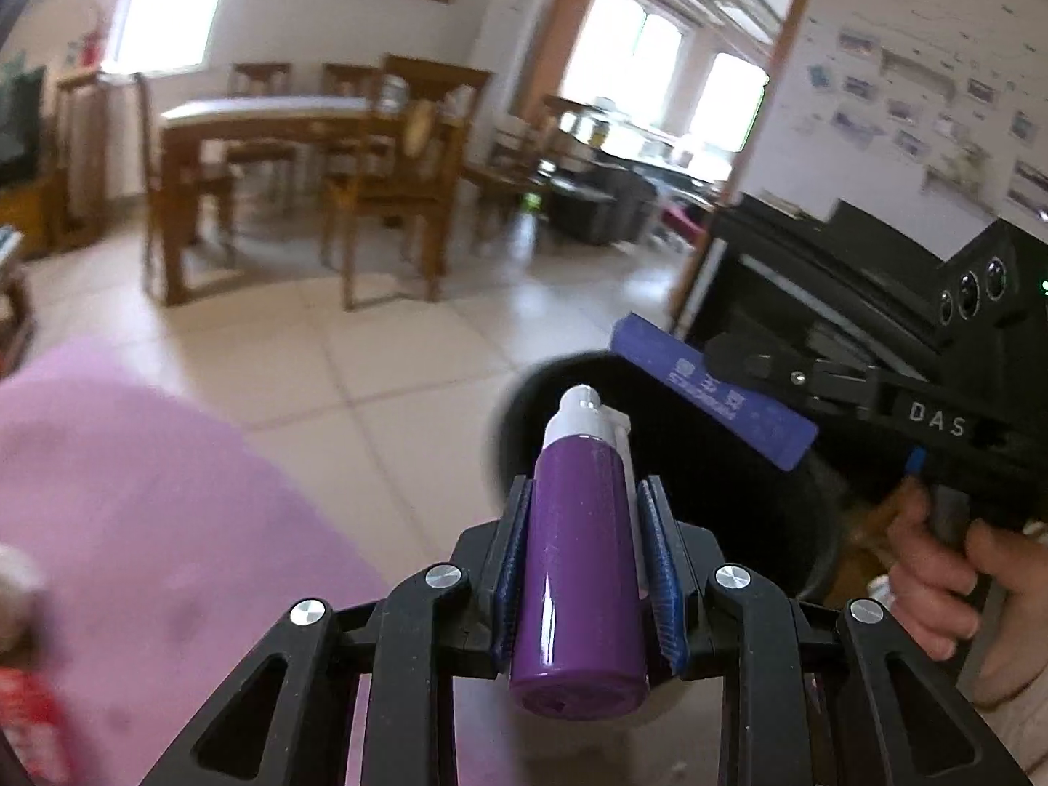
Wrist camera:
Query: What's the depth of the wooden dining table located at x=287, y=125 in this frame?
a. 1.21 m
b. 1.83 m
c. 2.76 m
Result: a
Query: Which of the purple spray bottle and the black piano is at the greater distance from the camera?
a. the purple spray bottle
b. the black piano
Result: b
